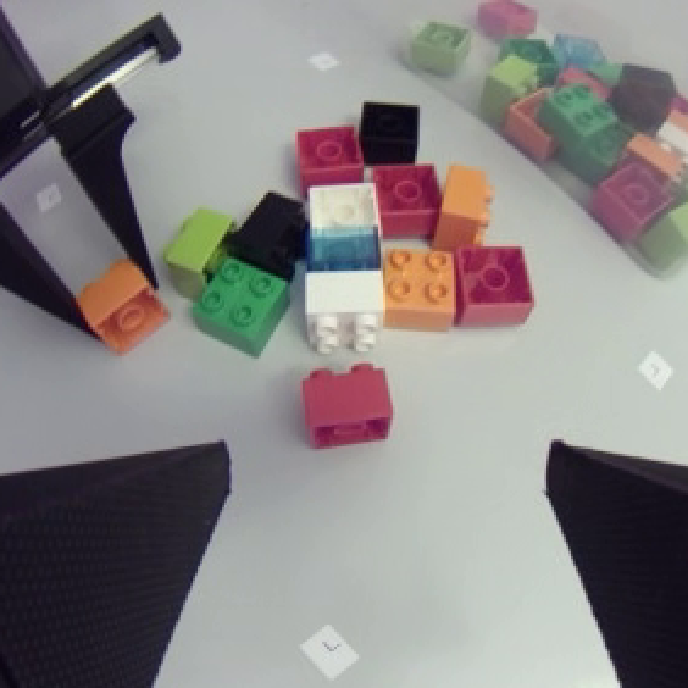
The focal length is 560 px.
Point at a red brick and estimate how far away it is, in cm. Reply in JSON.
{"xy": [347, 406], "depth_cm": 20.0}
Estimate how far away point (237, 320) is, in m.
0.22
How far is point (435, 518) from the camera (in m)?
0.21
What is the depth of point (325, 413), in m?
0.20
